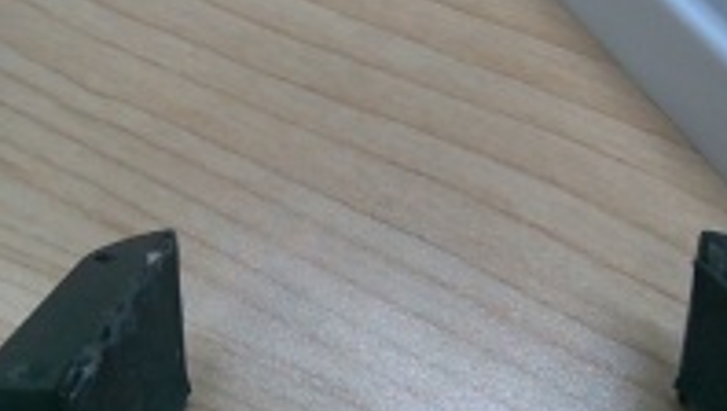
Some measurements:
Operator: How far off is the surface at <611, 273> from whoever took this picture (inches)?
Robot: 4.5 in
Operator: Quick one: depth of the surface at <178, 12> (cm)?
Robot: 14.4 cm
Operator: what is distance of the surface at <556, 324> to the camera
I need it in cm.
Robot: 11.1 cm
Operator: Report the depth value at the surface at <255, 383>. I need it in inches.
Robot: 4.2 in
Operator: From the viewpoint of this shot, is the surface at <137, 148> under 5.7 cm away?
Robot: no
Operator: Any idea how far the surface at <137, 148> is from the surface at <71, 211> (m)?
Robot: 0.014 m
